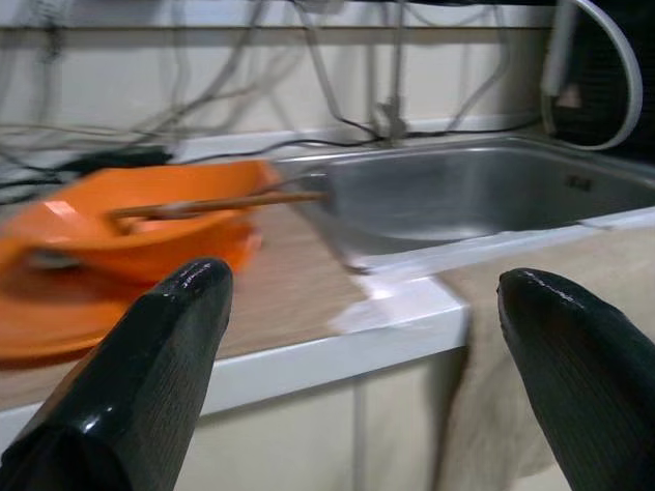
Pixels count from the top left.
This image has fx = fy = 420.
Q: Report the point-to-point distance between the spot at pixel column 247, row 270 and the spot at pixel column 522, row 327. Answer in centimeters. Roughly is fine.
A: 28 centimeters
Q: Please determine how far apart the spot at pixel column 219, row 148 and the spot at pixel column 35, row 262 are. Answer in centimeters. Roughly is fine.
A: 42 centimeters
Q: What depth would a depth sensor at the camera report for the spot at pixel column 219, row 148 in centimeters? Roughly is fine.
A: 72 centimeters
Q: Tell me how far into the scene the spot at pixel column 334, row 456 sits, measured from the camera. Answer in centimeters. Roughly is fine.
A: 33 centimeters
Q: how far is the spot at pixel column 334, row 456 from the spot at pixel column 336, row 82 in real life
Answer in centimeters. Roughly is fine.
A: 63 centimeters
